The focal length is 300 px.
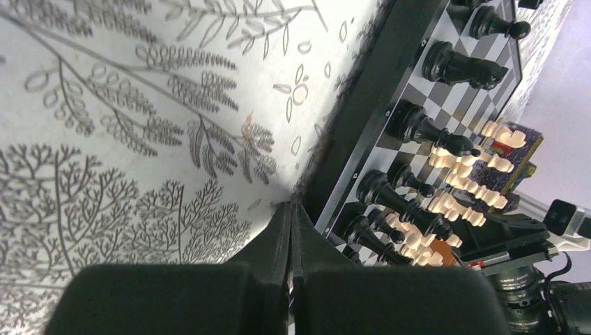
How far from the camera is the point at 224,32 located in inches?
3.27

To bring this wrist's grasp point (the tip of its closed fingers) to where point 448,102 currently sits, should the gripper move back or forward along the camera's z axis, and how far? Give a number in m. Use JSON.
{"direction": "forward", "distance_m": 0.051}

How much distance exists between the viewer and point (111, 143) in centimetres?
7.7

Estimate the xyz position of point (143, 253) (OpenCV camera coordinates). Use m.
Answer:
(-0.053, 0.029, 0.103)

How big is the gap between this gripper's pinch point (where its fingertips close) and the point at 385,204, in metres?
0.06

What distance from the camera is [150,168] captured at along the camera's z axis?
89 mm

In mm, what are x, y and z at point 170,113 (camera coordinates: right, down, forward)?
(-36, -16, 84)

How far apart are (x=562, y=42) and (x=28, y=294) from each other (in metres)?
0.62

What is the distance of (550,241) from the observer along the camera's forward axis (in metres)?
0.36

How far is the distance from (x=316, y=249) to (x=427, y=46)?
4.16 inches

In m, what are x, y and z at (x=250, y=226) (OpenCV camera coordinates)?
(-0.022, 0.026, 0.139)

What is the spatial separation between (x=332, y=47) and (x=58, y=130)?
0.09 m

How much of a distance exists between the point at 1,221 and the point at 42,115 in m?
0.03

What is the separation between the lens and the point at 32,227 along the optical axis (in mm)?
74

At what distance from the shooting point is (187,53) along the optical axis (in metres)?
0.08

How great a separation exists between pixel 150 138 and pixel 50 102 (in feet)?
0.08

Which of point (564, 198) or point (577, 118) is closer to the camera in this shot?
point (577, 118)

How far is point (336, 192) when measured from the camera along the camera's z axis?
14.6cm

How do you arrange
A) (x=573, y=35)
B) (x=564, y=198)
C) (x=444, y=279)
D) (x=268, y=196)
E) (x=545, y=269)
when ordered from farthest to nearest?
(x=564, y=198) > (x=573, y=35) > (x=545, y=269) > (x=268, y=196) > (x=444, y=279)

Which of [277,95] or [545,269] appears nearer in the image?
[277,95]

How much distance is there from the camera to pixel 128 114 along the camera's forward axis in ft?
0.25

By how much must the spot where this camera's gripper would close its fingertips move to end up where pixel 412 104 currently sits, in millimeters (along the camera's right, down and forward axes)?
(61, -53, 3)

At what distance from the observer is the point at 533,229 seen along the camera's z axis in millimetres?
346

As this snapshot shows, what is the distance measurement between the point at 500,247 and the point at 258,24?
0.39 m

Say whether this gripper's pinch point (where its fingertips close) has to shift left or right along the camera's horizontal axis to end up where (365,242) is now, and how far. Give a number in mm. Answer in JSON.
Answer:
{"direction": "right", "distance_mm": 43}

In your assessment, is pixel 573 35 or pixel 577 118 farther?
pixel 577 118

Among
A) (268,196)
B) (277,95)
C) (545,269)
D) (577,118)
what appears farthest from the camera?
(577,118)
